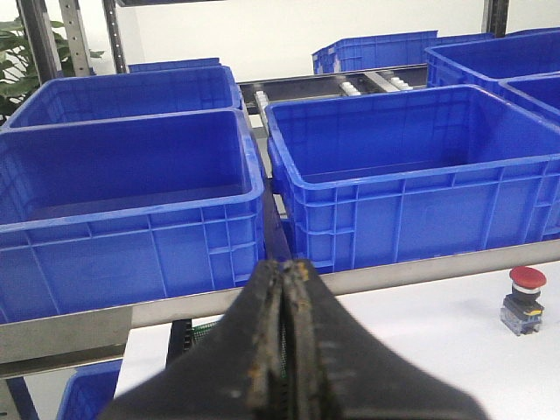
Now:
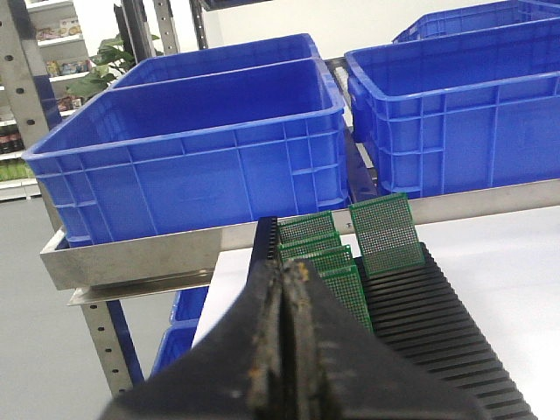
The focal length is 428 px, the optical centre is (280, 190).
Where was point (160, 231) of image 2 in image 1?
[63, 310]
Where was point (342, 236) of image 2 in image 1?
hidden
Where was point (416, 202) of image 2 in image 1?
[329, 276]
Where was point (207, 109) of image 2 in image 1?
[120, 154]
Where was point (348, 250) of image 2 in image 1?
hidden
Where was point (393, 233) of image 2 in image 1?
hidden
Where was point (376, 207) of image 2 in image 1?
hidden
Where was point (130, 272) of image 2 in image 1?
[28, 352]
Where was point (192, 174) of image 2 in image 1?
[100, 254]
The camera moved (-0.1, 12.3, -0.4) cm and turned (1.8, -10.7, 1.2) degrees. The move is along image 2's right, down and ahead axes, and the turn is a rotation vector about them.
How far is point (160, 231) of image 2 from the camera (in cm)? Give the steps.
In image 1: (63, 310)
Lens distortion: small
With the camera's turn undone = (63, 310) rotated by (-1.8, 10.7, -1.2) degrees = (157, 319)
Disparity in y = 319 − 231 = 88 px
Pixels from centre = 319 − 190 = 129 px
Depth = (focal length × move down − pixels from centre × move ahead) / disparity = (428 × 12.3 − 129 × (-0.4)) / 88 = (5264.4 − (-51.6)) / 88 = 5316 / 88 = 60.4 cm
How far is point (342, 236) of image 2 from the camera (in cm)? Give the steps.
In image 1: hidden, so can't triangulate
Depth ≈ 59.6 cm
